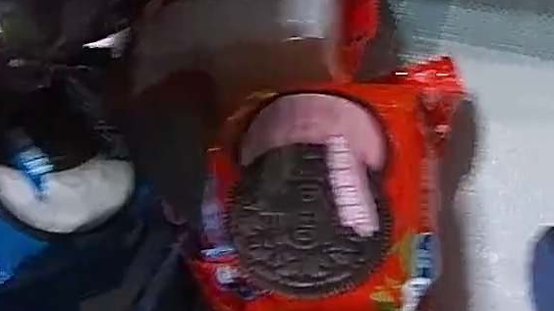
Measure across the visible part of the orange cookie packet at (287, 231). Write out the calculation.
Real size ≈ 4.7 cm
Opposite edges: (204, 240), (436, 217)
Size in the image = √((436 − 204)² + (240 − 217)²) = 233 px
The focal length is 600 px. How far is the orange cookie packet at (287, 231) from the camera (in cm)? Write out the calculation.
Depth = focal length × real size / size in the image = 600 × 4.7 / 233 = 12.1 cm
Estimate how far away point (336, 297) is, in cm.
10.6
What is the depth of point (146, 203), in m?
0.128
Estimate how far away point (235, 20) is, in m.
0.150
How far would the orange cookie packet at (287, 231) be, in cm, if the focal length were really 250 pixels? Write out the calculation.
Depth = focal length × real size / size in the image = 250 × 4.7 / 233 = 5.0 cm
